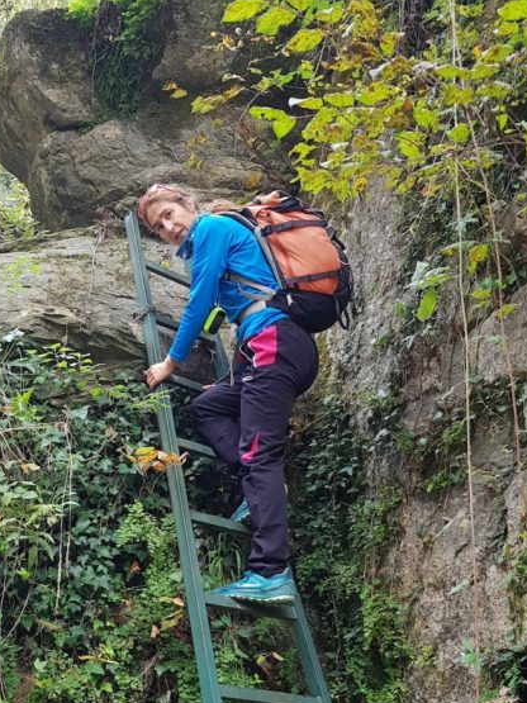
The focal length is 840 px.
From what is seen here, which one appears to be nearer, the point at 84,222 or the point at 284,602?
the point at 284,602

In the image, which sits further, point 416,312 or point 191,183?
point 191,183

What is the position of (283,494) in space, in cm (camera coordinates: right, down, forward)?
(9, 69, 402)

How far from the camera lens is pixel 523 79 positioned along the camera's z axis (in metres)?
3.82

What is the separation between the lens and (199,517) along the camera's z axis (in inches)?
161

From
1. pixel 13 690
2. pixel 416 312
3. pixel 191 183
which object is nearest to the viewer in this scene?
pixel 13 690

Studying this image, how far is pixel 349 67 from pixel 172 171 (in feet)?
10.00

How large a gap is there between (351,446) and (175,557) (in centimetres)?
114

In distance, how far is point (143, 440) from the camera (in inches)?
177

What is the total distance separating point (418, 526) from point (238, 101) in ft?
13.3

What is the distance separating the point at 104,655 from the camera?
12.1 ft

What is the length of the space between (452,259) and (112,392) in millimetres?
1908

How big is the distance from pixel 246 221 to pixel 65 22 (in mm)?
3471

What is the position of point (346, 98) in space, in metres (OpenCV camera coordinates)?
(0.30, -0.92, 3.18)

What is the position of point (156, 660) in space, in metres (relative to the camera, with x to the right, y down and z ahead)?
(-0.50, 1.44, 3.79)

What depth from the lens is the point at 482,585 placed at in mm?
3430

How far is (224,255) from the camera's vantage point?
4.37 meters

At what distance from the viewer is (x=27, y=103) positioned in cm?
692

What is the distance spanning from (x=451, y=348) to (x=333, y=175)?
3.59 feet

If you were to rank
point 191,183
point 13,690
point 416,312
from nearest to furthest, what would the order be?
1. point 13,690
2. point 416,312
3. point 191,183

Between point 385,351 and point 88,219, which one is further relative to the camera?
point 88,219

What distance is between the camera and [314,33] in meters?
3.20

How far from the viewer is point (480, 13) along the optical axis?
4.51 metres
